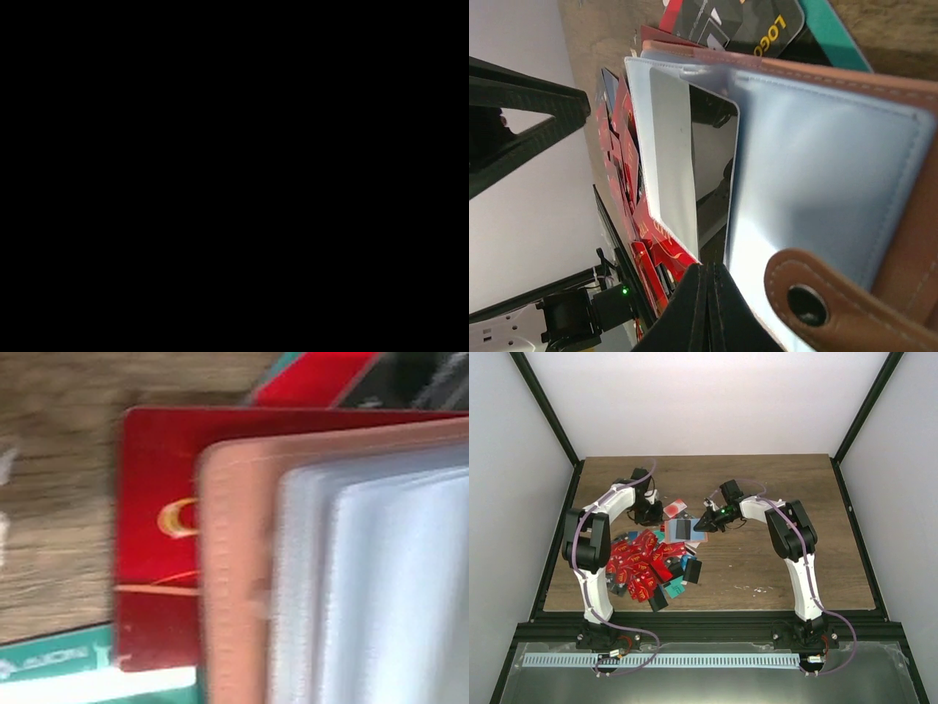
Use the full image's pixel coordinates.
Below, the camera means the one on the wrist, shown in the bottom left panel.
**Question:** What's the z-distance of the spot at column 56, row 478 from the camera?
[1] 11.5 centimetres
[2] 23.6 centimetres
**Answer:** [1] 11.5 centimetres

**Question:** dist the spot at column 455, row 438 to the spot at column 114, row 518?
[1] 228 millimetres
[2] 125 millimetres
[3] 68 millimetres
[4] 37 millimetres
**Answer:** [3] 68 millimetres

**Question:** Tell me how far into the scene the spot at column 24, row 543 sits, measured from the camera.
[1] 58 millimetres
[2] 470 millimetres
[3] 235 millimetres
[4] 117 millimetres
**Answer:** [4] 117 millimetres

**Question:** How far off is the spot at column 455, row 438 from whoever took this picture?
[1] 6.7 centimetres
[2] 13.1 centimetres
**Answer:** [2] 13.1 centimetres

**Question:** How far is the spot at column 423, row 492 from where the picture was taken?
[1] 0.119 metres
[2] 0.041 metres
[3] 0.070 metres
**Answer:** [1] 0.119 metres

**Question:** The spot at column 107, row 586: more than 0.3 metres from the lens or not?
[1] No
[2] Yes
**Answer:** [1] No

